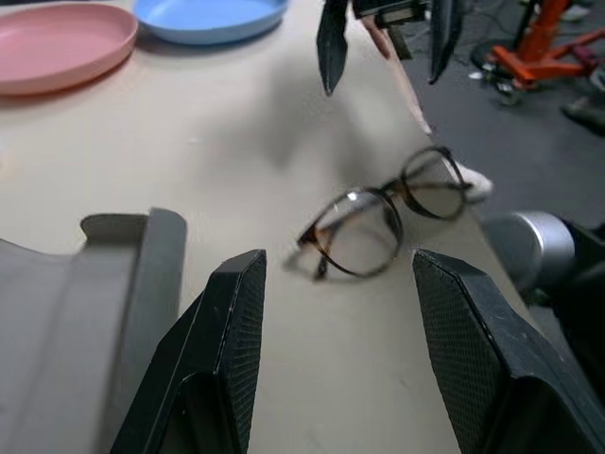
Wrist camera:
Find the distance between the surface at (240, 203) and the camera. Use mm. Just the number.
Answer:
247
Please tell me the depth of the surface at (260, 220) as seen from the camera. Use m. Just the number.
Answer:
0.237
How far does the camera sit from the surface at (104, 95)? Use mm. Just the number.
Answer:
352
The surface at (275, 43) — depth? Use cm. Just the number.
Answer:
40.7
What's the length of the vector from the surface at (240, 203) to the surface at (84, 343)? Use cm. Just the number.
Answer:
11.8
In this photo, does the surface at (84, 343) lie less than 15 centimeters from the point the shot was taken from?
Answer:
no
